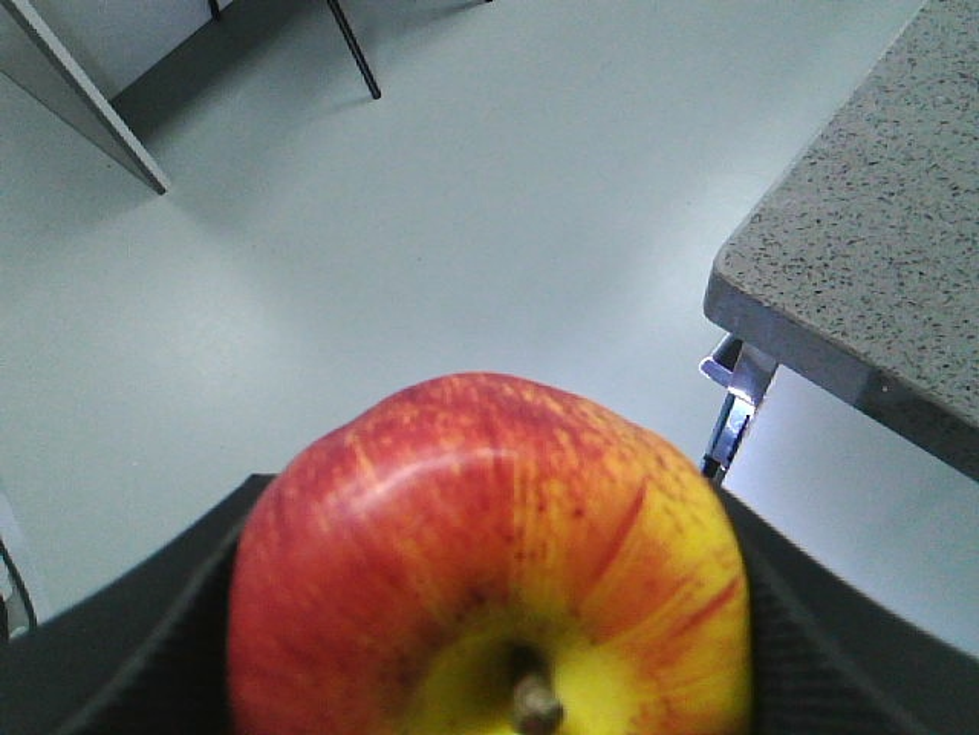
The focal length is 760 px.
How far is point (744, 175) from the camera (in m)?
1.388
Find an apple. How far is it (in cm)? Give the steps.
Pixel: (491, 558)
Opposite edges: (236, 554), (739, 554)
Size in pixels = 739 − 236 = 503 px
Physical size ≈ 5.9 cm
Distance = focal length × physical size / size in pixels = 760 × 5.9 / 503 = 8.9 cm
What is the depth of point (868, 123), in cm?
35.3
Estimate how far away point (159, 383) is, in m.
1.364
